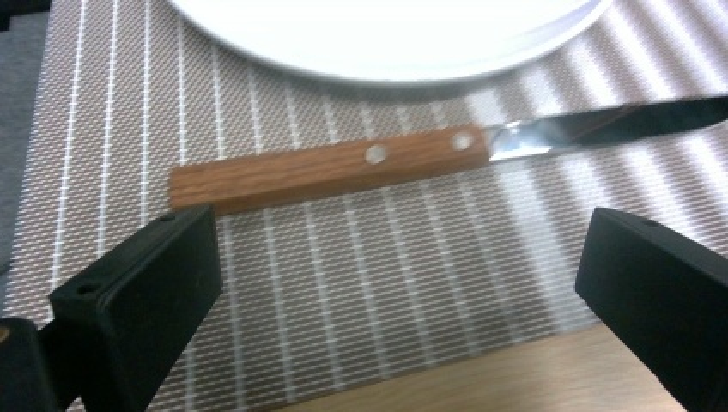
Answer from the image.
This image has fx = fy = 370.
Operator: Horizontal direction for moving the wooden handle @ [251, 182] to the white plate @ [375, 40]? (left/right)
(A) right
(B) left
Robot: A
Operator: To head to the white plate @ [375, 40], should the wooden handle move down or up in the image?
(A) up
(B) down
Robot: A
